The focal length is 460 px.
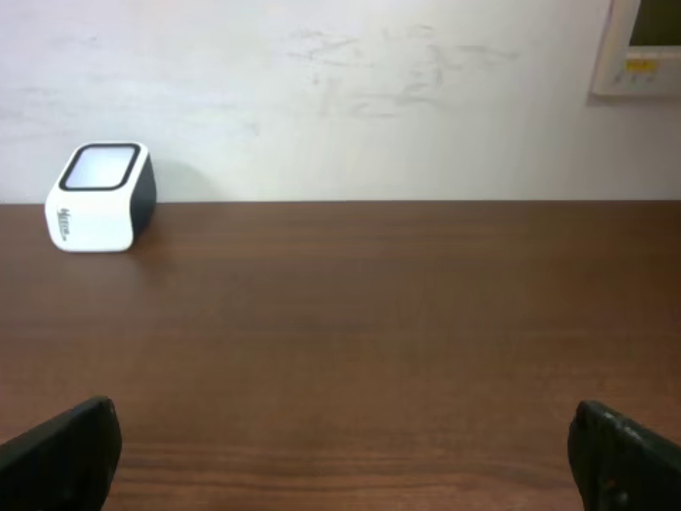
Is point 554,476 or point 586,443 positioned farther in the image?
point 554,476

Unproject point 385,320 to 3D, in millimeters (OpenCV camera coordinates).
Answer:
(39, 56, 399)

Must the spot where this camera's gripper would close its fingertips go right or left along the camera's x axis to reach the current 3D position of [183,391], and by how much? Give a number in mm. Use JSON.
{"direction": "left", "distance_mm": 112}

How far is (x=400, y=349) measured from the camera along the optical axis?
366 mm

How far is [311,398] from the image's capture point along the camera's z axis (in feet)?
1.06

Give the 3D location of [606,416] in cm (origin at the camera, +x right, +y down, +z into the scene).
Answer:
(4.9, 2.9, 8.3)

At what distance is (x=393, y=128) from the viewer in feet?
1.91

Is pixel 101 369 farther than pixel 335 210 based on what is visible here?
No

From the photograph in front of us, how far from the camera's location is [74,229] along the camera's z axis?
491mm

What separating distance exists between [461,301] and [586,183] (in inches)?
12.95

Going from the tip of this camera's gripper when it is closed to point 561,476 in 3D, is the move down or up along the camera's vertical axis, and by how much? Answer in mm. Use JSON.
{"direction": "down", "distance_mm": 95}

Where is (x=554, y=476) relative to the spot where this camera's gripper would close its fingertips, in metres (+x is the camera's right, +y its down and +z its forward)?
(0.126, 0.095, 0.174)

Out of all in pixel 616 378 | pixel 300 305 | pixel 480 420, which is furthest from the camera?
pixel 300 305

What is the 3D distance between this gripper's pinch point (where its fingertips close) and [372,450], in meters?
0.21

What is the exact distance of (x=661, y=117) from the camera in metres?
0.57

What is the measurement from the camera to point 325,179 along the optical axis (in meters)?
0.62

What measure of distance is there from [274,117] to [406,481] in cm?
45.0

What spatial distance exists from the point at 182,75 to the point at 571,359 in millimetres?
512

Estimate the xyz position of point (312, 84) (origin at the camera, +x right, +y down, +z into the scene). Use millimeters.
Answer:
(-33, -207, 556)

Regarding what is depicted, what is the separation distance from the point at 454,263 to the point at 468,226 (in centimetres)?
9.4

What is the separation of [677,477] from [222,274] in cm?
43.4

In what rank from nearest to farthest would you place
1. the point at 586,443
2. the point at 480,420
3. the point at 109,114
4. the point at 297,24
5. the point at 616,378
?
the point at 586,443
the point at 480,420
the point at 616,378
the point at 297,24
the point at 109,114

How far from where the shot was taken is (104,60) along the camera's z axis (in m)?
0.54

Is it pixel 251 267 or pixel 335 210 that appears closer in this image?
pixel 251 267

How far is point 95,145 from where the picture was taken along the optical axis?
548 millimetres

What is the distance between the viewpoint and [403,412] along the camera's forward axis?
12.24 inches

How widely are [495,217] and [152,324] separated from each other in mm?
417
